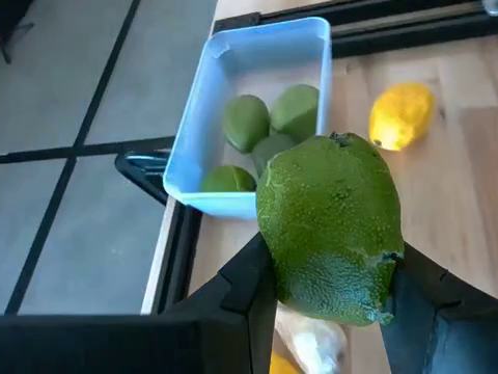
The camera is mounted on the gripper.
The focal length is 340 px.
**For a two-finger grasp, how wide is the lime?**
Close to 0.033 meters.

**Can you estimate how long the lime is?**
0.047 meters end to end.

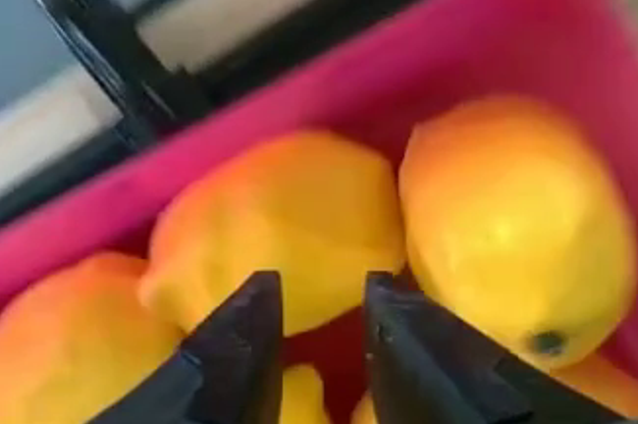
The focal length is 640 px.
**For a two-finger grasp, how wide is one of the lemons?**
Close to 0.043 meters.

